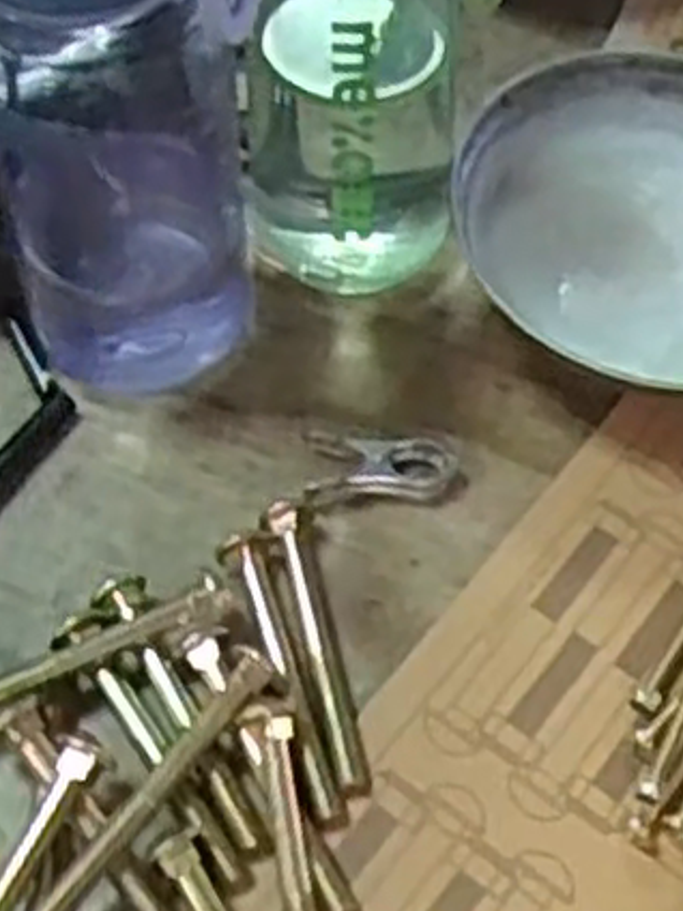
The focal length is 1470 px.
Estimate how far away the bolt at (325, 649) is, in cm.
45.2
